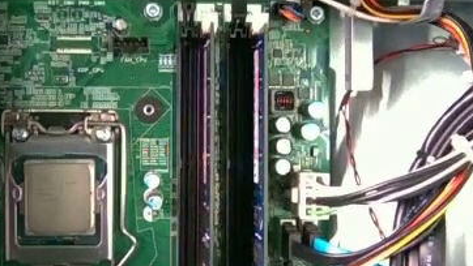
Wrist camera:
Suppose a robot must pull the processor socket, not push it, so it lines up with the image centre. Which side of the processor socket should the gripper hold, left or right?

right

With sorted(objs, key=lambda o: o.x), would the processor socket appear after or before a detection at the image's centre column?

before

